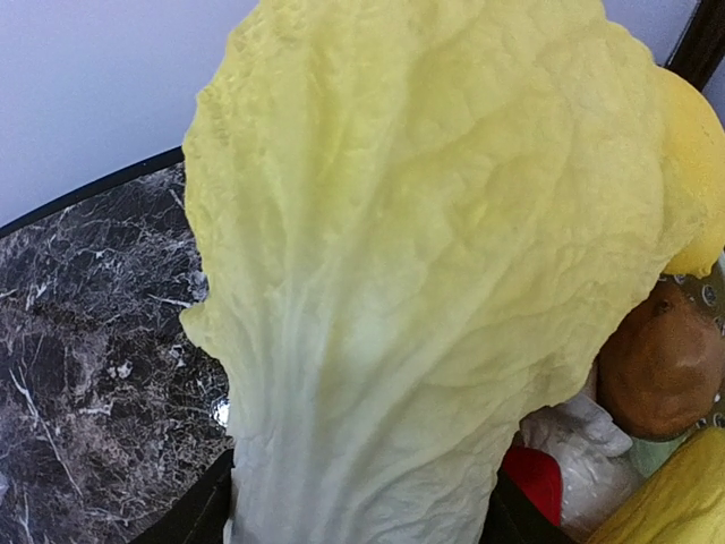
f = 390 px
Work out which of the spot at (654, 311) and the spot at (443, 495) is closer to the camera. The nearer one is the spot at (443, 495).
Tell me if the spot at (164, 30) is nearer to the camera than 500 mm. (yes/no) Yes.
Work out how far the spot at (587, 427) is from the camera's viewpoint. 117 mm from the camera.
